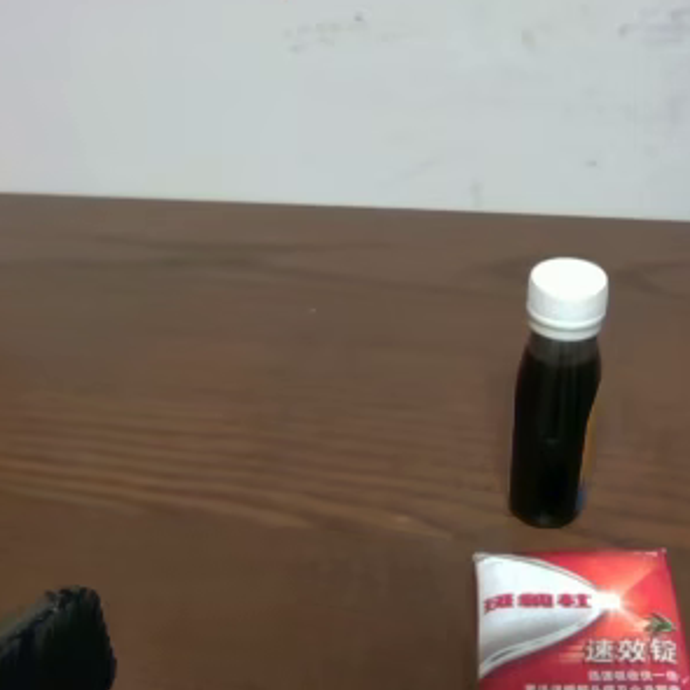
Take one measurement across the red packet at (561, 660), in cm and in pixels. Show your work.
Actual span ≈ 6.4 cm
Edge pixels: (481, 662), (689, 659)
Span in pixels = √((689 - 481)² + (662 - 659)²) = 208 px
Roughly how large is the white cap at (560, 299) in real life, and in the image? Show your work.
Actual span ≈ 2.9 cm
Edge pixels: (527, 299), (606, 299)
Span in pixels = 606 - 527 = 79 px
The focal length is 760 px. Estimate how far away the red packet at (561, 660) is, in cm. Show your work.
Depth = focal length × actual span / span in pixels = 760 × 6.4 / 208 = 23.4 cm
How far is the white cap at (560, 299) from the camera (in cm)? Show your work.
Depth = focal length × actual span / span in pixels = 760 × 2.9 / 79 = 27.9 cm
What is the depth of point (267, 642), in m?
0.282
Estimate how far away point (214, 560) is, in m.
0.316
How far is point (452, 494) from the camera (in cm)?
34.8
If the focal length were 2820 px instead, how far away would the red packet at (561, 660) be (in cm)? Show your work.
Depth = focal length × actual span / span in pixels = 2820 × 6.4 / 208 = 86.8 cm
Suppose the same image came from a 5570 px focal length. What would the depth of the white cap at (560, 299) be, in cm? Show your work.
Depth = focal length × actual span / span in pixels = 5570 × 2.9 / 79 = 204.5 cm
